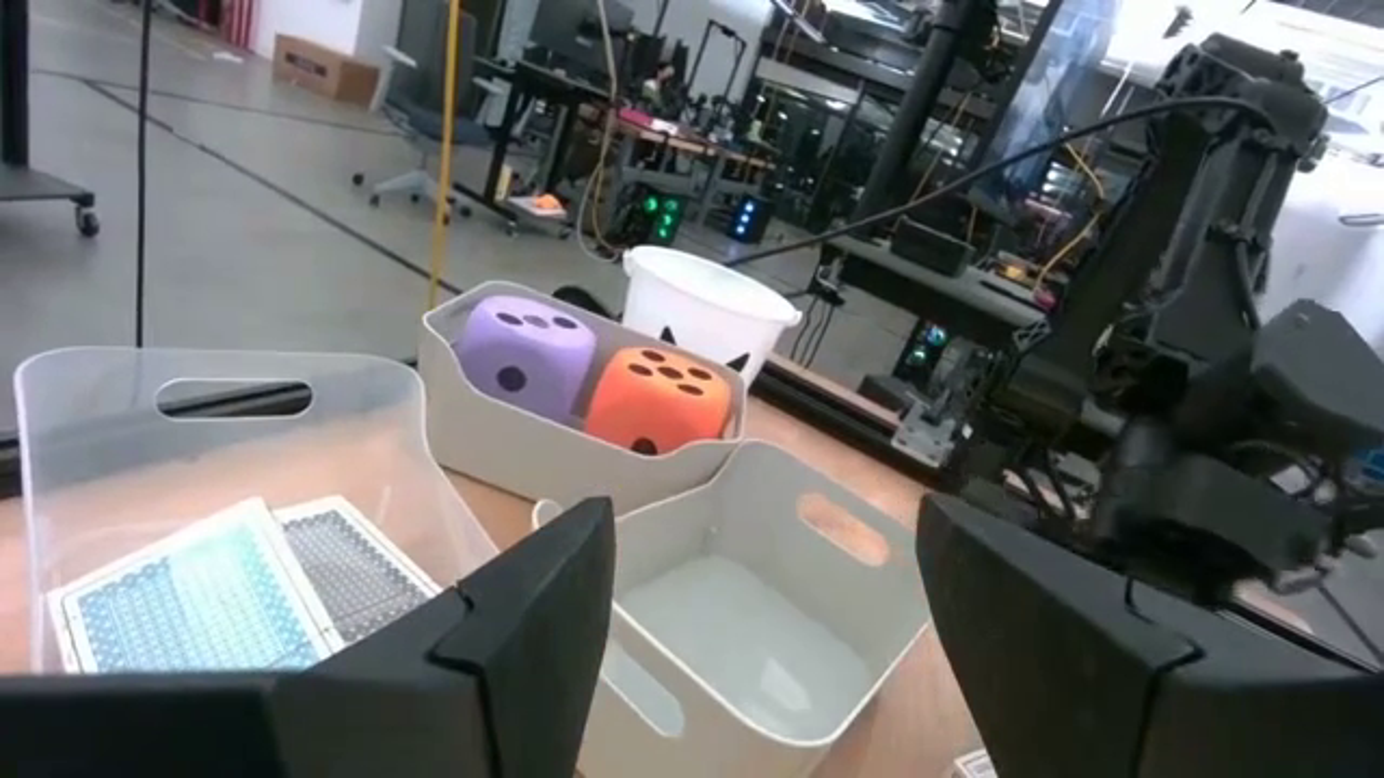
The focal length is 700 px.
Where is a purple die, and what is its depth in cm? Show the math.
Location: (526, 346)
Edges: (466, 329), (584, 376)
Size in the image = √((584 − 466)² + (376 − 329)²) = 127 px
True size ≈ 7.7 cm
Distance from the camera = focal length × true size ÷ size in the image = 700 × 7.7 ÷ 127 = 42.4 cm
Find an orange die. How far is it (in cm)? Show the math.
Location: (660, 400)
Edges: (597, 383), (722, 425)
Size in the image = √((722 − 597)² + (425 − 383)²) = 132 px
True size ≈ 7.9 cm
Distance from the camera = focal length × true size ÷ size in the image = 700 × 7.9 ÷ 132 = 41.9 cm
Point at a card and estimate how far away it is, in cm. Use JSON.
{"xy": [373, 584], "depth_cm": 28.6}
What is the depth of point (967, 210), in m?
1.070
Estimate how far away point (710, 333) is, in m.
0.545
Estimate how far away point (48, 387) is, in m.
0.253
